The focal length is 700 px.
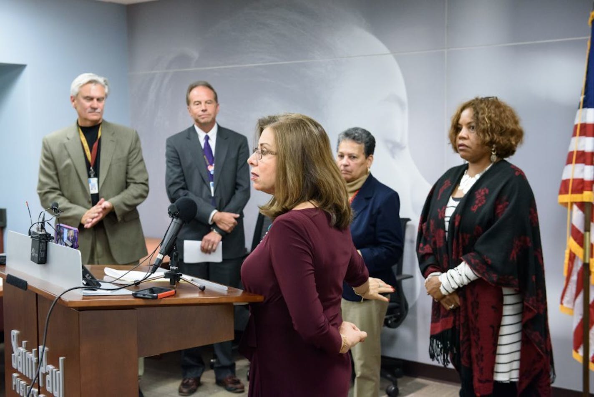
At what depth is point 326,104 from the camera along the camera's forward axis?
17.0 ft

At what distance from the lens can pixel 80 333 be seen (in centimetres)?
196

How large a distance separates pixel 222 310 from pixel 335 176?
0.54 meters

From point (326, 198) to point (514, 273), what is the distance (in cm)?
141

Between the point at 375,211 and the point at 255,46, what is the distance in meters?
2.53

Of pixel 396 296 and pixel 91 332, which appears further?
pixel 396 296

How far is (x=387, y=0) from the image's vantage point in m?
4.83

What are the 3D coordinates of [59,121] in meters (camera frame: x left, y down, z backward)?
(1.99, -0.64, -5.86)

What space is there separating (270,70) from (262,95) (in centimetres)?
20

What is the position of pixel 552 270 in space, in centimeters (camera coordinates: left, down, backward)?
(-156, 44, -427)

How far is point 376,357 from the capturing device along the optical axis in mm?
3523

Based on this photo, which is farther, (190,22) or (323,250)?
(190,22)

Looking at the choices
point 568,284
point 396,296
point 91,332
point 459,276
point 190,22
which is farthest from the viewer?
point 190,22

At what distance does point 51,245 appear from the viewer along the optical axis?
7.46ft

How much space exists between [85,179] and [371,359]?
80.5 inches

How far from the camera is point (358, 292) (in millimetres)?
2516

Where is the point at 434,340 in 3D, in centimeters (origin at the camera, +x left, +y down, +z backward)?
(-67, 69, -342)

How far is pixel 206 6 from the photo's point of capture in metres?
5.80

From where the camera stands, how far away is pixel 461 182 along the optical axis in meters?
3.41

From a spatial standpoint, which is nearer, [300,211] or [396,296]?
[300,211]

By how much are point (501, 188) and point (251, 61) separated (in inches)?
115

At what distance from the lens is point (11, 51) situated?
5516 mm

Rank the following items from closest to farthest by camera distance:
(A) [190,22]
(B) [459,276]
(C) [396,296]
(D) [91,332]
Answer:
(D) [91,332] → (B) [459,276] → (C) [396,296] → (A) [190,22]
